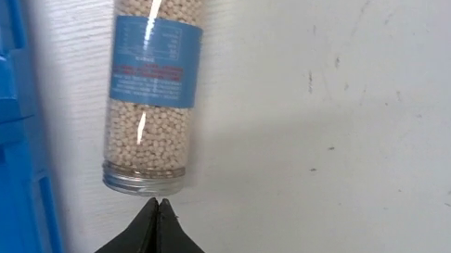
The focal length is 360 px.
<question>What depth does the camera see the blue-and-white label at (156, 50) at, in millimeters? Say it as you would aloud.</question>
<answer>Two hundred fourteen millimetres.</answer>
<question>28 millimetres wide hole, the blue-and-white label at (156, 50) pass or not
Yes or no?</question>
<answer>No.</answer>
